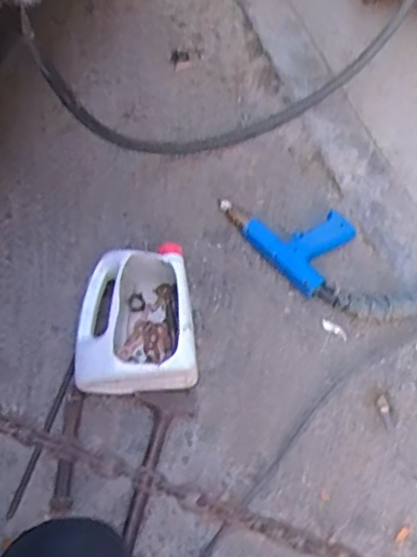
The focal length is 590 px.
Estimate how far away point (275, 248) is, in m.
1.00
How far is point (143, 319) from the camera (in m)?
0.87
